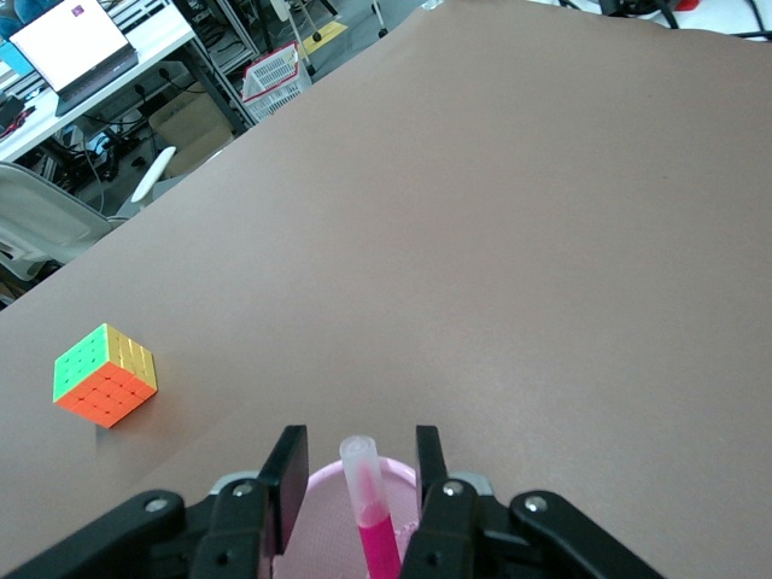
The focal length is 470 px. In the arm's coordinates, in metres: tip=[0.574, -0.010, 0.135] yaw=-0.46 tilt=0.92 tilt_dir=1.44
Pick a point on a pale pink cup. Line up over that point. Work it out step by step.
Pale pink cup: at (321, 521)
Going straight down, the gripper lands at: (467, 561)
Offset right in the picture ≈ -0.049 m
Offset up in the picture ≈ 0.007 m
Picture right, in the arm's axes = (cos(yaw), sin(yaw)) = (cos(-0.46), sin(-0.46)) = (0.896, -0.444)
Picture up, in the arm's axes = (-sin(yaw), cos(yaw)) = (0.444, 0.896)
Move = offset right * picture right + offset up * picture up = -0.049 * (0.896, -0.444) + 0.007 * (0.444, 0.896) = (-0.041, 0.028) m
New position = tip + move = (0.574, -0.010) + (-0.041, 0.028) = (0.533, 0.018) m
Length of the move = sqrt((-0.041)^2 + 0.028^2) = 0.050 m
Lined up before the move (within 0.02 m)? 0.050 >= 0.02, so no
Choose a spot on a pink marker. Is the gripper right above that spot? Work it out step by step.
Pink marker: at (373, 520)
Going straight down, the gripper lands at: (467, 561)
Offset right in the picture ≈ -0.011 m
Offset up in the picture ≈ -0.004 m
Picture right, in the arm's axes = (cos(yaw), sin(yaw)) = (cos(-0.46), sin(-0.46)) = (0.896, -0.444)
Picture up, in the arm's axes = (-sin(yaw), cos(yaw)) = (0.444, 0.896)
Move = offset right * picture right + offset up * picture up = -0.011 * (0.896, -0.444) + (-0.004) * (0.444, 0.896) = (-0.012, 0.001) m
New position = tip + move = (0.574, -0.010) + (-0.012, 0.001) = (0.562, -0.009) m
Length of the move = sqrt((-0.012)^2 + 0.001^2) = 0.012 m
Lined up (within 0.02 m)? 0.012 < 0.02, so yes
